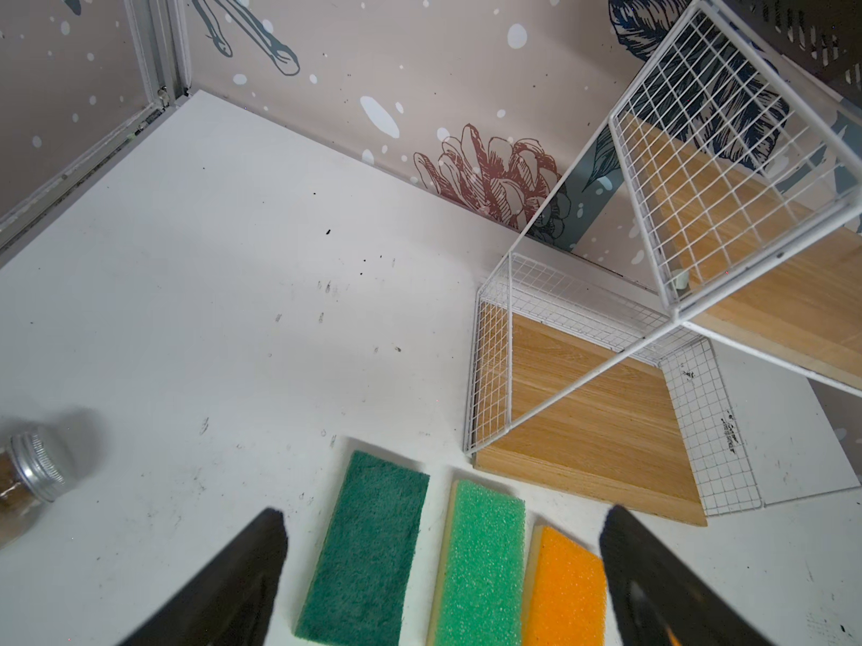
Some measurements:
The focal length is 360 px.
**Question:** Would a coin placed midway between the orange sponge at (563, 590) and the dark green sponge at (355, 595) be on the left of the dark green sponge at (355, 595) in the photo? Return JSON.
**Answer:** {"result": "no"}

**Question:** To get the light green sponge at (477, 602) sliding away from the metal cap at (39, 454), which side of it do I hit, right or left, camera view? Return JSON.
**Answer:** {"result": "left"}

**Question:** If the picture were gradually cropped from its left side, which of the metal cap at (39, 454) or the light green sponge at (477, 602) would survive longer? Return JSON.
**Answer:** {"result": "the light green sponge"}

**Question:** Which is safer from a crop that removes the top part of the photo, the metal cap at (39, 454) or the light green sponge at (477, 602)? Return JSON.
**Answer:** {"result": "the light green sponge"}

**Question:** If y increases upward from the bottom of the image, is the y of the metal cap at (39, 454) minus the y of the orange sponge at (563, 590) negative or positive? Return JSON.
**Answer:** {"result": "positive"}

**Question:** If the image is rotated 180 degrees, which side of the orange sponge at (563, 590) does the dark green sponge at (355, 595) end up on: left or right? Return JSON.
**Answer:** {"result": "right"}

